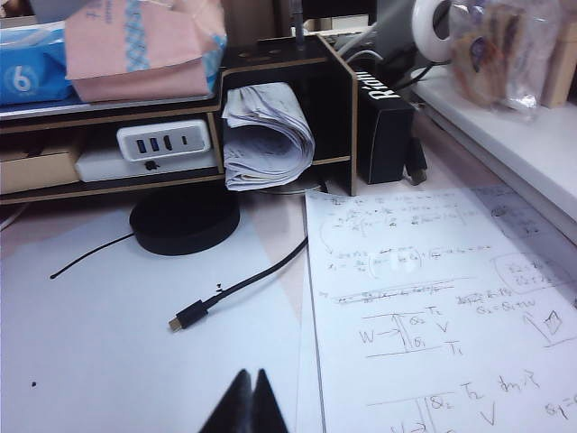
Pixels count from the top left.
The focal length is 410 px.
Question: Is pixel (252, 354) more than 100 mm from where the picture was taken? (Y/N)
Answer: Y.

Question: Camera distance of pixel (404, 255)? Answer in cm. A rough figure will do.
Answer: ~33 cm.

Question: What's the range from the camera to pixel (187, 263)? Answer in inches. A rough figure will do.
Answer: ~14 in.

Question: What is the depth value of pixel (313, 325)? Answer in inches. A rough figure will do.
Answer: ~11 in.

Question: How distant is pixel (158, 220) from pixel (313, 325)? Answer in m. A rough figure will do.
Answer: ~0.18 m.

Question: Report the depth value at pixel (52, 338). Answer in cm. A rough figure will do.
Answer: ~29 cm.

